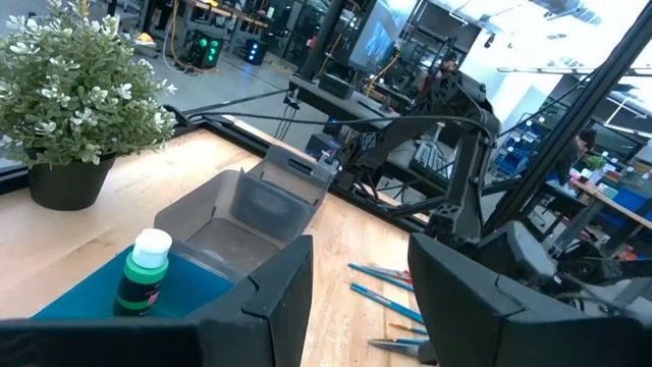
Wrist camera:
[request] To center the teal white-capped bottle at column 146, row 266 on the gripper's axis, what sideways and vertical motion is required?
(A) right 16.2 cm and up 10.0 cm
(B) left 16.2 cm and down 10.0 cm
(C) left 16.2 cm and up 10.0 cm
(D) right 16.2 cm and down 10.0 cm
[reply] B
[request] Distance between end-effector fingertips and the teal tray at column 194, row 285?
(A) 14.6 cm
(B) 4.2 cm
(C) 27.1 cm
(D) 7.8 cm
[reply] C
[request] how much further forward from the fingertips to the teal white-capped bottle at column 146, row 266
(A) 13.6 cm
(B) 7.9 cm
(C) 4.6 cm
[reply] A
